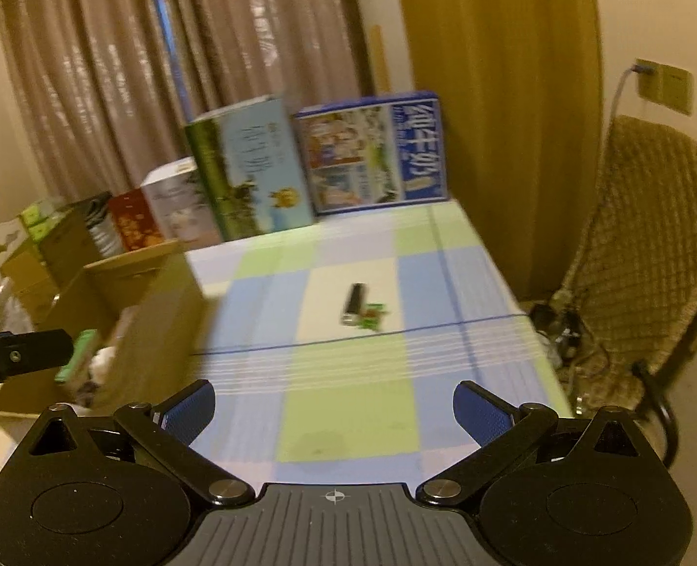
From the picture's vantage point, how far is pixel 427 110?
2.082 feet

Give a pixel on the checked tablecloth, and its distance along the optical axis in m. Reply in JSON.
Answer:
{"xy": [349, 412], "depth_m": 0.388}

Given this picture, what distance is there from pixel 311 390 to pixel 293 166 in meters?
0.443

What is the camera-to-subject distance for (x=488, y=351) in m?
0.420

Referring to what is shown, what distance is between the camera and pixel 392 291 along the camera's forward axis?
0.544 m

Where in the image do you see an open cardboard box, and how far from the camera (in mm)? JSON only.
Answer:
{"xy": [159, 294], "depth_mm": 435}

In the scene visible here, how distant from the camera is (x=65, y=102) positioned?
130.0cm

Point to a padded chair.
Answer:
(648, 250)

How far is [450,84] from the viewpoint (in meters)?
0.693

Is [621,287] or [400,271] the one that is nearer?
[400,271]

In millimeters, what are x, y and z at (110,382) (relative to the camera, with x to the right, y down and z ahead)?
(-238, 99, 300)

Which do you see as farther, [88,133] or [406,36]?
[88,133]

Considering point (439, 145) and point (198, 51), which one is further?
point (198, 51)

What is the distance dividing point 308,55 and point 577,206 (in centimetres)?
120.7

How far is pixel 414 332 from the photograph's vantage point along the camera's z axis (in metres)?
0.469

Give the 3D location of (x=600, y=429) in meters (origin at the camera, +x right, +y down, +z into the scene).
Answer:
(0.061, 0.034, 0.067)

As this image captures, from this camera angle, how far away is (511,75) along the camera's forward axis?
2.212ft

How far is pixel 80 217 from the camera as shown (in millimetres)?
1290

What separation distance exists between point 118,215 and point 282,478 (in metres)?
0.690

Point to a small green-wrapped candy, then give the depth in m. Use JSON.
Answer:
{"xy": [372, 316], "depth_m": 0.503}

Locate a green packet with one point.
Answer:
(76, 356)

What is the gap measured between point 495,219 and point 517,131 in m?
0.239
